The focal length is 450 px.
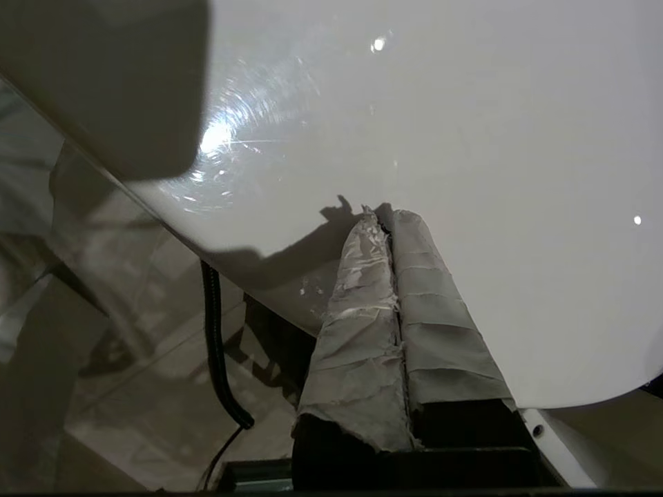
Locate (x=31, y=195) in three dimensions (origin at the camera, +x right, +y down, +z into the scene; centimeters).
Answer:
(-35.5, -6.2, 53.7)

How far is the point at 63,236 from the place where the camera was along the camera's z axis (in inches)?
22.61

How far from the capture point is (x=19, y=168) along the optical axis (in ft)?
1.705

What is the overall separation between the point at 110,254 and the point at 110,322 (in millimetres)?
101

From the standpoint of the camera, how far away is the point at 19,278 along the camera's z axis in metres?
0.572

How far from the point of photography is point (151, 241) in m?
0.621

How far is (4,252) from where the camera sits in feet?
1.806

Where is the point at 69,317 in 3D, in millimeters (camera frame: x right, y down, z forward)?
(-351, 93, 605)

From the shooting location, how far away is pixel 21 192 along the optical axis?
0.531 metres

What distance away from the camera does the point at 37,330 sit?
586 mm

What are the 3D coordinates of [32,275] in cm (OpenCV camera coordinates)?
(-38.2, 3.5, 57.7)

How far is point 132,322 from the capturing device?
2.131ft

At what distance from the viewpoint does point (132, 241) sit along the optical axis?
0.611 metres

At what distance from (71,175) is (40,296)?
0.167 meters
